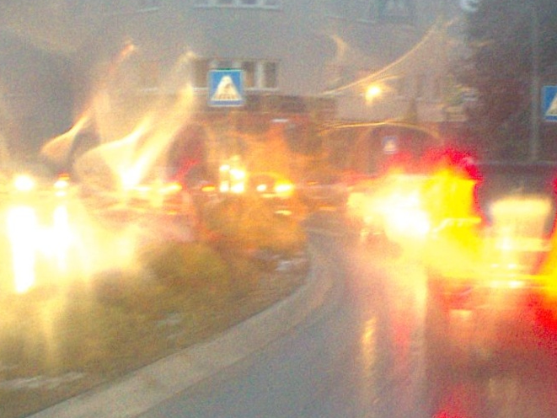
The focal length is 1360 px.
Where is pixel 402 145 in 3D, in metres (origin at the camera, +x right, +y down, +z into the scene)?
(5.72, -2.79, 62.72)

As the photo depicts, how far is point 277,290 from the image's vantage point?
15.6 m

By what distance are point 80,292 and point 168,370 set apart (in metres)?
2.15

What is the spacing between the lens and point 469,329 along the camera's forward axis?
40.8 ft

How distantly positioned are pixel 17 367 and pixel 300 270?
10.5 m

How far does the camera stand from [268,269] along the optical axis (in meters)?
17.5

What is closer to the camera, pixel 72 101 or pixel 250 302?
pixel 250 302

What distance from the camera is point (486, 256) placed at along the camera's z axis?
12416mm

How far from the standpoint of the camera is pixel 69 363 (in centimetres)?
924

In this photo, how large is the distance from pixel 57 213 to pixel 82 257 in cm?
3726

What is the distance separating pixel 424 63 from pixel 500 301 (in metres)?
60.1

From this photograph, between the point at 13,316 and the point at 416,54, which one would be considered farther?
the point at 416,54

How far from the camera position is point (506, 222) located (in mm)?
12437

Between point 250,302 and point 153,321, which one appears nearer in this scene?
point 153,321

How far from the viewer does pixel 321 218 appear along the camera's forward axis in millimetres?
29904

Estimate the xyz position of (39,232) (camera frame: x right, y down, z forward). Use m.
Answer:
(-8.41, 0.78, 48.34)

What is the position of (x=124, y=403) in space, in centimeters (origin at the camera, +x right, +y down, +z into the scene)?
(-95, 114, 847)

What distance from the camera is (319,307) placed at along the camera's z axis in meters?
15.3

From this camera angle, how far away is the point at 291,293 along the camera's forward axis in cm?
1559

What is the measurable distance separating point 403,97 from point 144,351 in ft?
202

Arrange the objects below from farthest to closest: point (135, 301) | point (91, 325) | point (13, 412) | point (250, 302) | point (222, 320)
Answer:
1. point (250, 302)
2. point (222, 320)
3. point (135, 301)
4. point (91, 325)
5. point (13, 412)

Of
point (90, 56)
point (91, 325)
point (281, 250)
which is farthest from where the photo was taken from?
point (90, 56)

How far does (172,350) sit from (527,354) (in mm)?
3563
